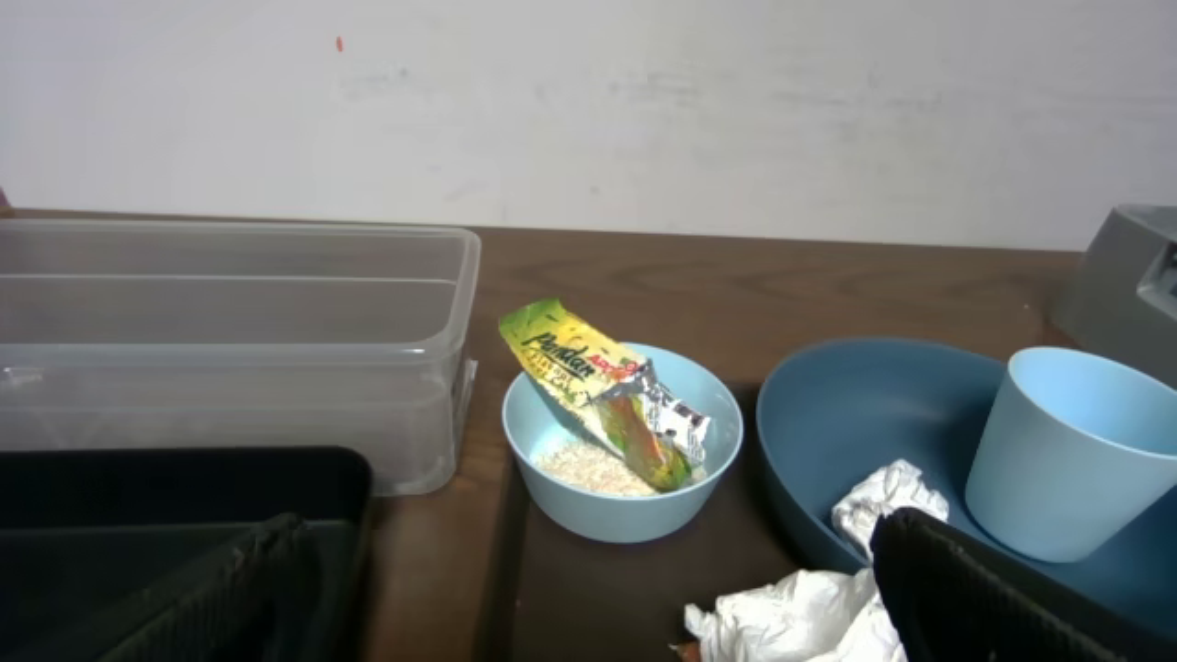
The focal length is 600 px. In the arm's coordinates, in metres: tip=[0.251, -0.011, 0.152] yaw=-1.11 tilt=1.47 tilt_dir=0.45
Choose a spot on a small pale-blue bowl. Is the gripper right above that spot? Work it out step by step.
Small pale-blue bowl: at (607, 517)
Spot straight below the gripper: below the picture
Offset right in the picture ≈ 0.017 m
Offset up in the picture ≈ 0.118 m
Picture right, in the arm's axes = (cos(yaw), sin(yaw)) = (cos(-1.11), sin(-1.11)) = (0.445, -0.896)
Picture up, in the arm's axes = (-sin(yaw), cos(yaw)) = (0.896, 0.445)
Move = offset right * picture right + offset up * picture up = 0.017 * (0.445, -0.896) + 0.118 * (0.896, 0.445) = (0.113, 0.037) m
New position = tip + move = (0.251, -0.011) + (0.113, 0.037) = (0.364, 0.026) m
Length of the move = sqrt(0.113^2 + 0.037^2) = 0.119 m
Lined up (within 0.02 m)? 0.119 >= 0.02, so no
